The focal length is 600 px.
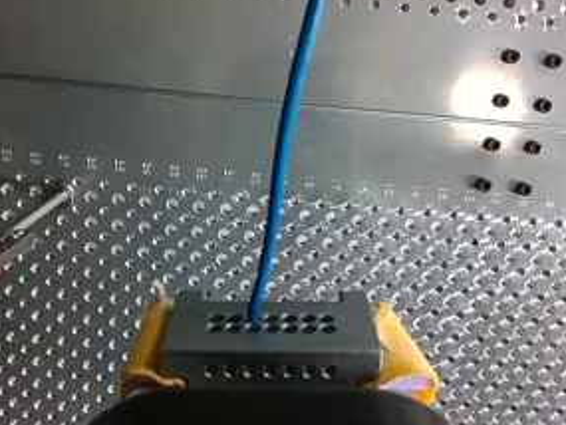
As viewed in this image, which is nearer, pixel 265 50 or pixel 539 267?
pixel 265 50

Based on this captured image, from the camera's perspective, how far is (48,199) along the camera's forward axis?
409mm

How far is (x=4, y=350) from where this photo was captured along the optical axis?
0.468 meters

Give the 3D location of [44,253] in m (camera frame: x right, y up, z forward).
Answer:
(-0.181, -0.031, 0.449)

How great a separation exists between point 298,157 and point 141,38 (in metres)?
0.136

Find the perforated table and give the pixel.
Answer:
(535, 312)

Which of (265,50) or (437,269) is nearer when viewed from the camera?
(265,50)

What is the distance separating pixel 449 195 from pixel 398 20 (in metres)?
0.131

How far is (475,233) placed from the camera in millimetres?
459

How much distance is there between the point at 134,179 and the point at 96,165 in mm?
29

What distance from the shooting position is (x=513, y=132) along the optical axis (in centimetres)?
44.0

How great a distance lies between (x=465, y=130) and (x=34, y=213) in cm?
30.2

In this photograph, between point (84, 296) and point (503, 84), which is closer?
point (503, 84)

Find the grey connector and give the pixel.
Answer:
(275, 326)

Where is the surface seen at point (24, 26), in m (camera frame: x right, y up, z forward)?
(-0.175, 0.126, 0.407)

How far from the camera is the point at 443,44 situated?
422mm

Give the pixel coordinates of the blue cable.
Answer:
(283,183)

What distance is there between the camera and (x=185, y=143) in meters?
0.432

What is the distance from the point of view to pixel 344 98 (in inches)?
16.86

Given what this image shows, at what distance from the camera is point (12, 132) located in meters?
0.425
